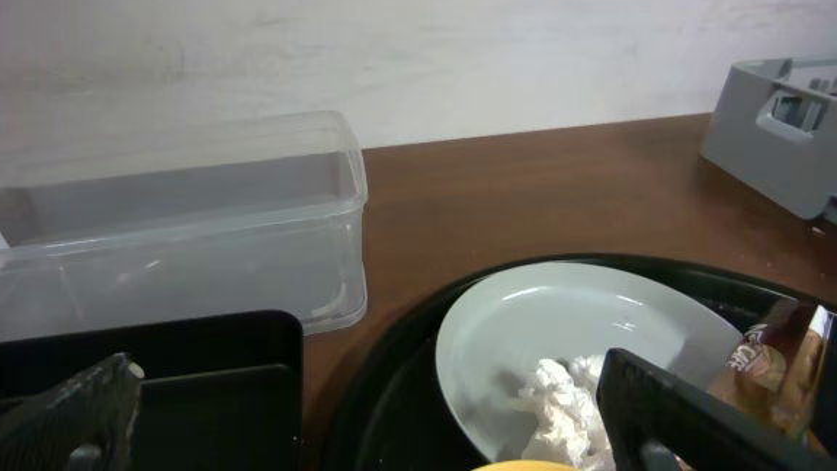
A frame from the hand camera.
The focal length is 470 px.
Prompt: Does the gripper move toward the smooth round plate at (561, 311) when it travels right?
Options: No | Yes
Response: Yes

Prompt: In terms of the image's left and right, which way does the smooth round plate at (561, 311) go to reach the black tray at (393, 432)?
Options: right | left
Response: left

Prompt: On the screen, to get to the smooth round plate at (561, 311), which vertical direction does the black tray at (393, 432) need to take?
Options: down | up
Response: up

